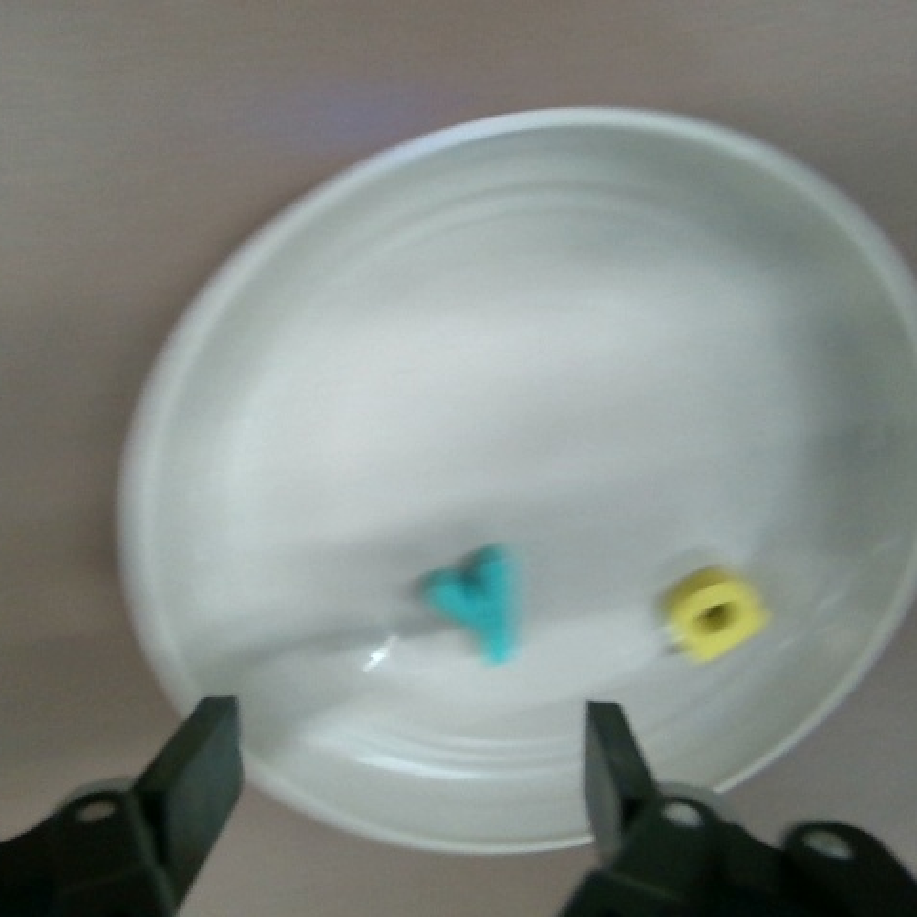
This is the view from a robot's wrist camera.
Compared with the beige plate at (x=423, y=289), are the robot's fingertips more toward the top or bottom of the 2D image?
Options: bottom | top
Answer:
bottom
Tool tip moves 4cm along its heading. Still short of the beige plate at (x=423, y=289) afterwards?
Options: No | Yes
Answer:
No
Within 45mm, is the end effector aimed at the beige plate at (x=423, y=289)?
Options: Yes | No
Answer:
No
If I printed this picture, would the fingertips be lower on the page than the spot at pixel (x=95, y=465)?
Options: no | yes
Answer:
yes
